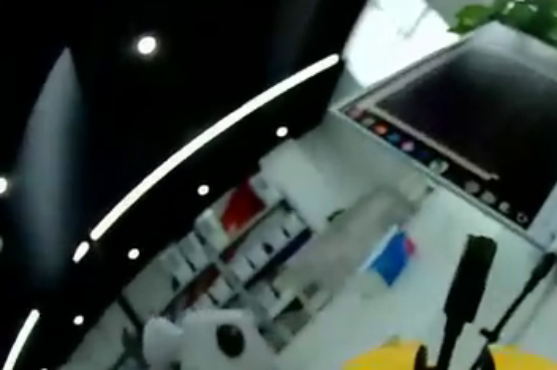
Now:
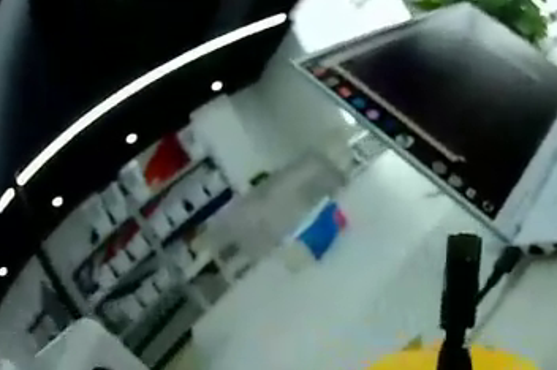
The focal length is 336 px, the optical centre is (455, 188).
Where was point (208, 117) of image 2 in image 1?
[277, 162]
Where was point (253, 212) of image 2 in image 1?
[333, 249]
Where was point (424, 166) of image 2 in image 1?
[458, 188]
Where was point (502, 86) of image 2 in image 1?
[533, 98]
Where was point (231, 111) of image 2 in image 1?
[300, 154]
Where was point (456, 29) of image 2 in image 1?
[483, 50]
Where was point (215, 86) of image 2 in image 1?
[281, 131]
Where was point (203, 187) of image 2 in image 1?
[282, 229]
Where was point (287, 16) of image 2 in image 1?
[339, 56]
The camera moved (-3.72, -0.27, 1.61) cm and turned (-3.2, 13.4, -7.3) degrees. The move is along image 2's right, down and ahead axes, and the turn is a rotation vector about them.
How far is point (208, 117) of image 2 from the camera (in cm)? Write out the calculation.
Same point in image 1: (277, 162)
Lens distortion: too large to triangulate
Estimated depth ≈ 391.2 cm
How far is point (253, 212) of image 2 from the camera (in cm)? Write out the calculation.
Same point in image 1: (333, 249)
Lens distortion: too large to triangulate
Estimated depth ≈ 85.0 cm
